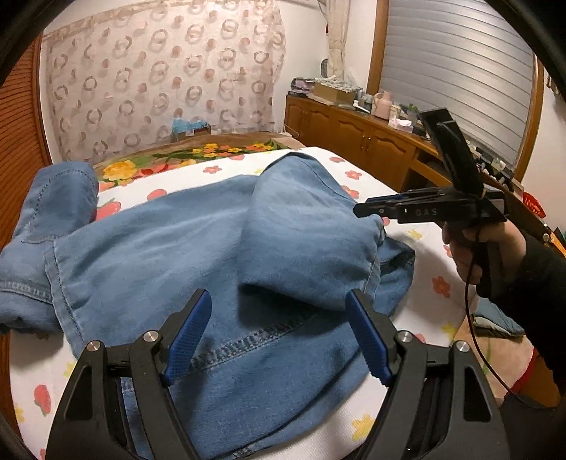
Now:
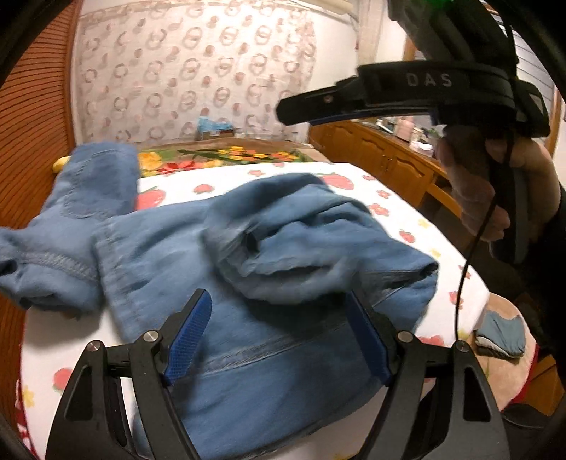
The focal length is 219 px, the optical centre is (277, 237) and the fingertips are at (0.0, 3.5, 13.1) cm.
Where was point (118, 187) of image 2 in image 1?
[70, 207]
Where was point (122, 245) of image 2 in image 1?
[65, 266]
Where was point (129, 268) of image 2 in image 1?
[70, 287]
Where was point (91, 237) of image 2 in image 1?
[43, 261]
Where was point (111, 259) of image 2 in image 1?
[58, 280]
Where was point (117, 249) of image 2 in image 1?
[61, 271]
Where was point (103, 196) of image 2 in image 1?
[58, 219]
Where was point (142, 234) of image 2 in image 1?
[81, 252]
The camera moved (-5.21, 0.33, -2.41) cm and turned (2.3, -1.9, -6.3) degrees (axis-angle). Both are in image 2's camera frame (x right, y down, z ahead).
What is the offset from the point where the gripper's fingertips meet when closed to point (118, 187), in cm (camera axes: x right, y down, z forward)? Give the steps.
In image 1: (70, 207)
Lens distortion: too large to triangulate
Depth by eye ≈ 21.7 cm
Right of the camera ≈ -20.0 cm
Down from the camera ≈ -6.4 cm
From the fingertips = (right, down, depth) - fingertips = (-20.0, -6.4, 21.7) - (0.0, 3.5, 13.1) = (-20.0, -9.9, 8.6) cm
Is that point where the fingertips would close? no
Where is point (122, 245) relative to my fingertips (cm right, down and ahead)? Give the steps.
In image 1: (65, 266)
Lens distortion: too large to triangulate
Depth by eye ≈ 15.0 cm
Right of the camera ≈ -12.9 cm
Down from the camera ≈ 0.7 cm
From the fingertips = (right, down, depth) - fingertips = (-12.9, 0.7, 15.0) - (0.0, 3.5, 13.1) = (-12.9, -2.8, 1.9) cm
Is that point where the fingertips would close? no
